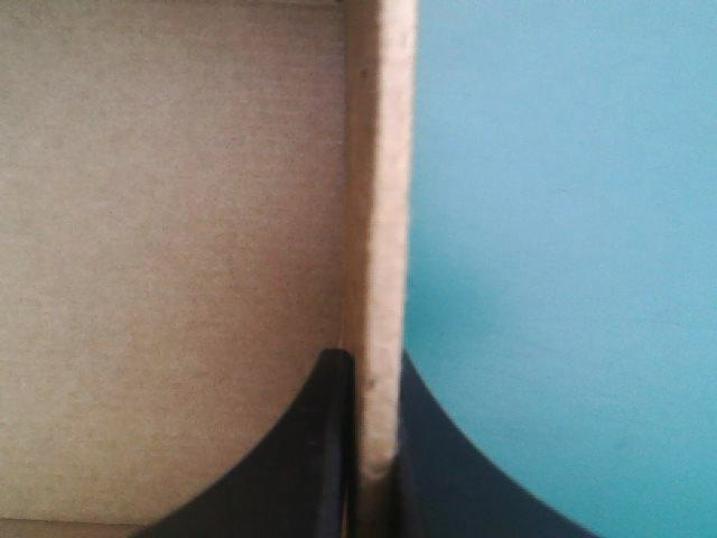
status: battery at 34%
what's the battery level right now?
34%
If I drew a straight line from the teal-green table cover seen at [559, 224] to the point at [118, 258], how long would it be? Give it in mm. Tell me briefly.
Close to 140mm.
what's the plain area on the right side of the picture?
a blue-teal surface
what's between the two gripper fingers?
the cardboard wall of the box is between the two fingers.
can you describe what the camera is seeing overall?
it's a close-up of the edge of a brown cardboard box, with its inside filling the left half. a plain blue-teal surface fills the right side. two dark gripper fingers come up from the bottom, one on each side of the cardboard wall.
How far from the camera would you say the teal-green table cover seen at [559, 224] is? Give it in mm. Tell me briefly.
It's 177mm away.
